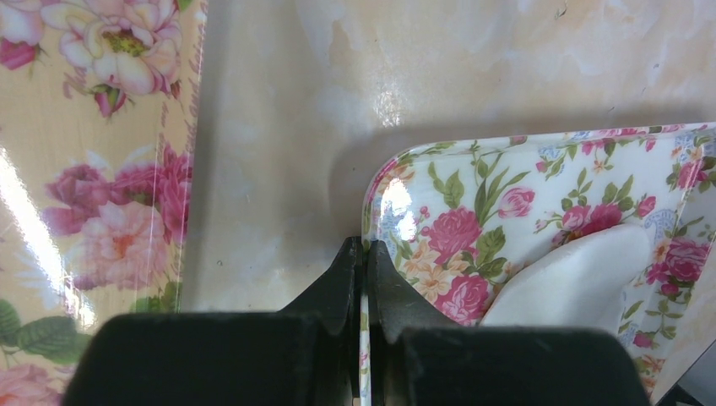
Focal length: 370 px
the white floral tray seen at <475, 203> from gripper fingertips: 2in
